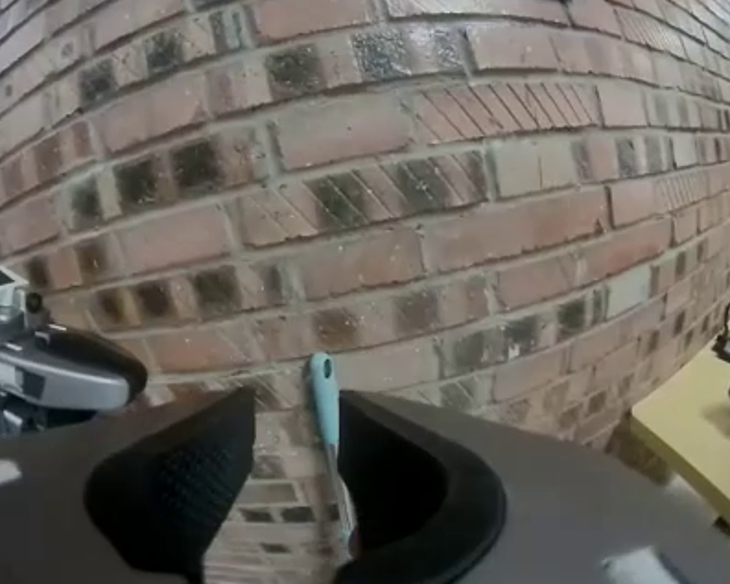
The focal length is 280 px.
the spot at pixel (x=482, y=129) camera depth (inches): 9.4
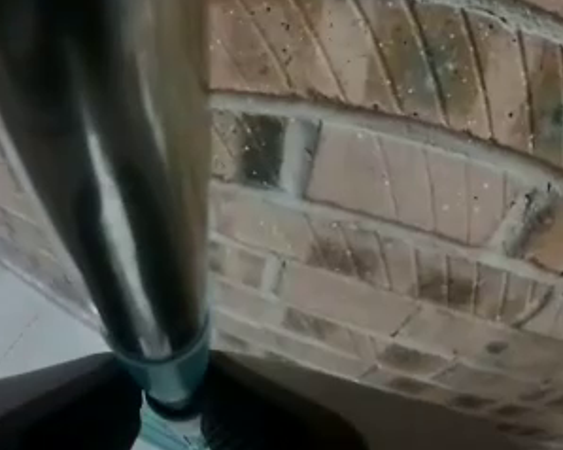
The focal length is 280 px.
the spot at pixel (x=344, y=282) camera depth (inches): 8.9
